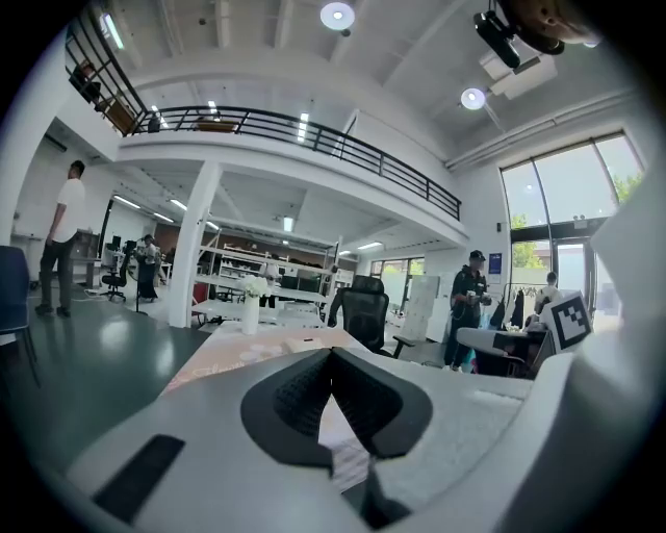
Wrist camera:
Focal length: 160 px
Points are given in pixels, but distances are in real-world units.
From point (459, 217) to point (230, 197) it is 5857 mm.
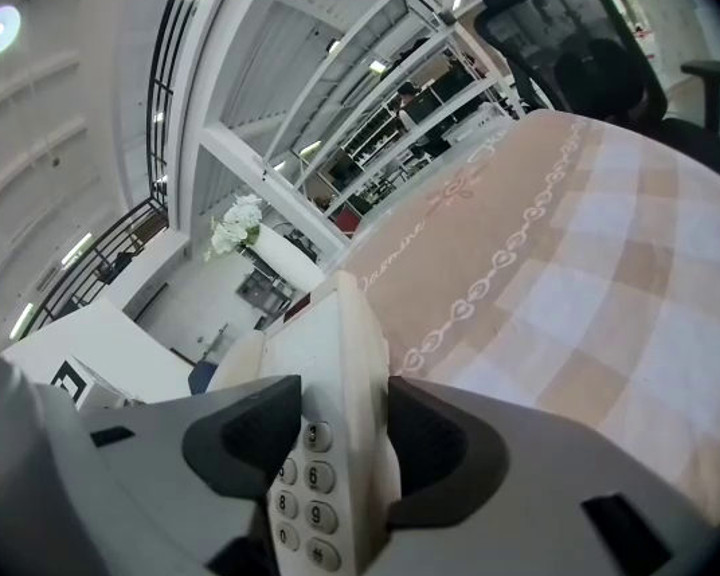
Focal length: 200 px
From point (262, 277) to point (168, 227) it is 2600 mm.
